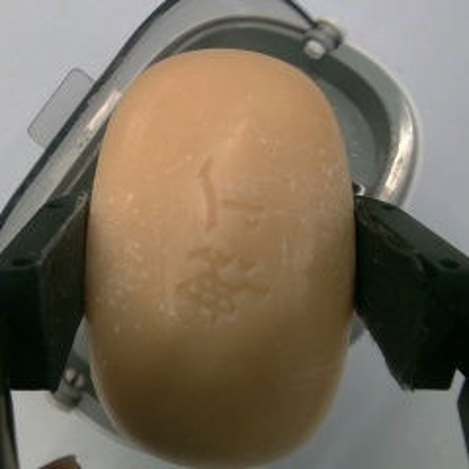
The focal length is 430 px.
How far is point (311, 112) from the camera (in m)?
0.085
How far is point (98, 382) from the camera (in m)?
0.087
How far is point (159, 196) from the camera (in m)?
0.078
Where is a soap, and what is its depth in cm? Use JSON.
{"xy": [219, 239], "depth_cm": 7.5}
